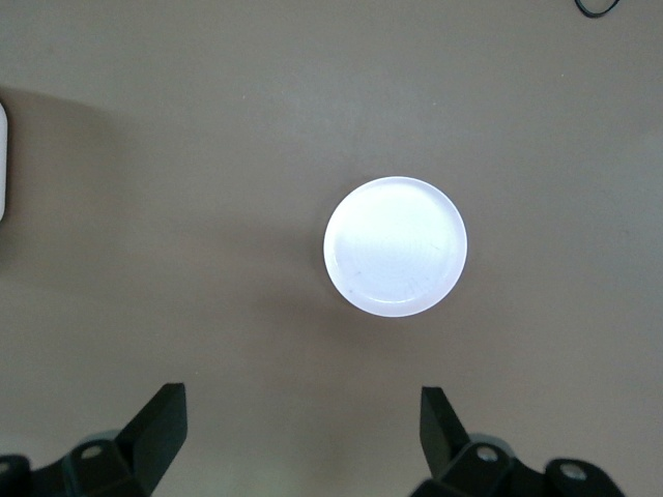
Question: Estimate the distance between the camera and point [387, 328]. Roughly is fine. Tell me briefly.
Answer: Somewhere near 55 centimeters.

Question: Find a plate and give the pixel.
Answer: [396, 246]

